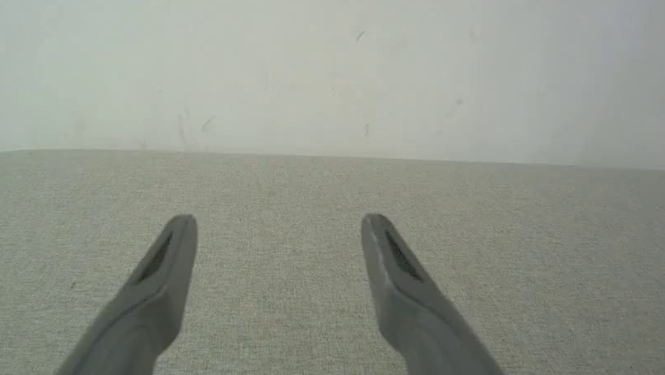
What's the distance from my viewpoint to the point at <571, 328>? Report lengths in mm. 261 millimeters
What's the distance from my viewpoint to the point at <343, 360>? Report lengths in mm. 227 millimeters
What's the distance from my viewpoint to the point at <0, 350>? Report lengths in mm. 210 millimeters
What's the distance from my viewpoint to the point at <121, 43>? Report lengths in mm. 489 millimeters
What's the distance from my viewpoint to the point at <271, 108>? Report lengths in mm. 568 millimeters
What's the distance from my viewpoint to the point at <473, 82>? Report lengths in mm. 580 millimeters
